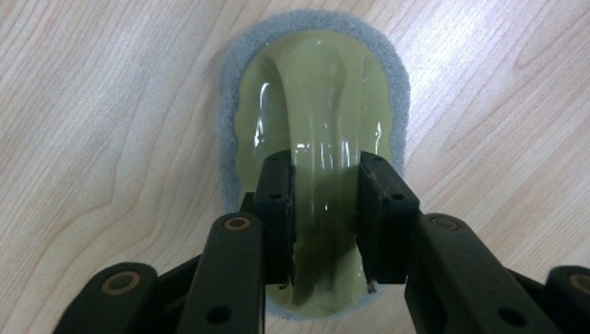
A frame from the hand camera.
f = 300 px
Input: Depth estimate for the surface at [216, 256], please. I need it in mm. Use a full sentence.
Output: The camera is separated from the surface at [216, 256] by 62 mm.
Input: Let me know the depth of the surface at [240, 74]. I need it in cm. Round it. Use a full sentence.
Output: Along the camera's viewing axis, the surface at [240, 74] is 13 cm out.
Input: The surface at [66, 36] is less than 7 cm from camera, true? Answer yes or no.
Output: no
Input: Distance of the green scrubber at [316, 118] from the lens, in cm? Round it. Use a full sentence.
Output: The camera is separated from the green scrubber at [316, 118] by 9 cm.
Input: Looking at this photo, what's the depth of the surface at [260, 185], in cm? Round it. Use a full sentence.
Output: The surface at [260, 185] lies at roughly 8 cm from the camera.
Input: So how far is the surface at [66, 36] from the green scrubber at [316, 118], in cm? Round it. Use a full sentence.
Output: Measured in 3D, the distance from the surface at [66, 36] to the green scrubber at [316, 118] is 12 cm.
